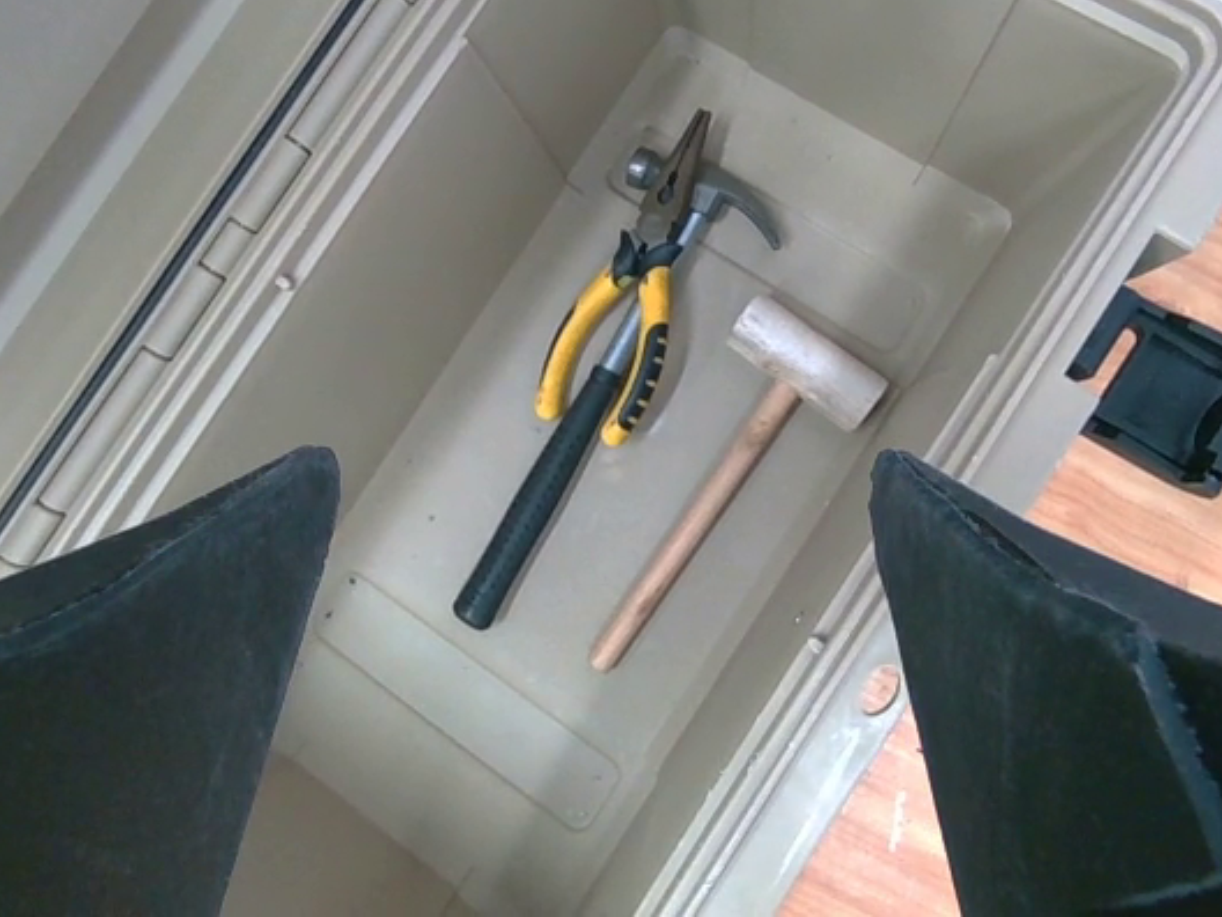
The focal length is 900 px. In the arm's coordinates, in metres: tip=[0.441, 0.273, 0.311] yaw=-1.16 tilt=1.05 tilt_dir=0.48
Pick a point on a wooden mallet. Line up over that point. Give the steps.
Wooden mallet: pixel (813, 371)
Spot straight below the gripper: (689, 503)
Gap right in the picture ≈ 0.057 m
Gap up in the picture ≈ 0.058 m
Picture right, in the arm's axes = (cos(yaw), sin(yaw)) = (cos(-1.16), sin(-1.16)) = (0.399, -0.917)
Picture up, in the arm's axes = (-sin(yaw), cos(yaw)) = (0.917, 0.399)
Move = gap right · picture right + gap up · picture up = 0.057 · (0.399, -0.917) + 0.058 · (0.917, 0.399) = (0.076, -0.029) m
Target = tip + move = (0.441, 0.273) + (0.076, -0.029) = (0.517, 0.244) m
Distance to move = √(0.076² + (-0.029)²) = 0.081 m
Lined up to begin with (within 0.02 m)? 0.081 ≥ 0.02, so no
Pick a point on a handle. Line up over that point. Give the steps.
Handle: pixel (570, 441)
Spot straight below the gripper: (689, 503)
Gap right in the picture ≈ -0.055 m
Gap up in the picture ≈ 0.028 m
Picture right, in the arm's axes = (cos(yaw), sin(yaw)) = (cos(-1.16), sin(-1.16)) = (0.399, -0.917)
Picture up, in the arm's axes = (-sin(yaw), cos(yaw)) = (0.917, 0.399)
Move = gap right · picture right + gap up · picture up = -0.055 · (0.399, -0.917) + 0.028 · (0.917, 0.399) = (0.004, 0.062) m
Target = tip + move = (0.441, 0.273) + (0.004, 0.062) = (0.445, 0.335) m
Distance to move = √(0.004² + 0.062²) = 0.062 m
Lined up to begin with (within 0.02 m)? 0.062 ≥ 0.02, so no
